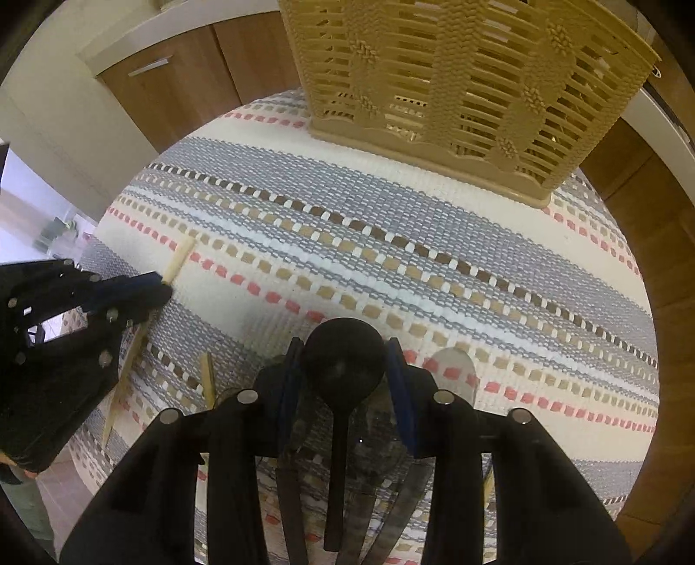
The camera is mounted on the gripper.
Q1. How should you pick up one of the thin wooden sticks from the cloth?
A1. Grip it gently near its middle and lift it slowly, so that it doesn't snap or roll away.

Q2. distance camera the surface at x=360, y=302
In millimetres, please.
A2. It's roughly 142 mm from the lens.

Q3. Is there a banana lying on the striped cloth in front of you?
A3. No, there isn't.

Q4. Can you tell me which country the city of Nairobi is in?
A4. Nairobi is in Kenya.

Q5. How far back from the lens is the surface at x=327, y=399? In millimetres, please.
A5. About 99 mm from the camera.

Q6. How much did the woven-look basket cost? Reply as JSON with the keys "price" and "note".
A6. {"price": null, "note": "I can't tell what the basket cost from a photo."}

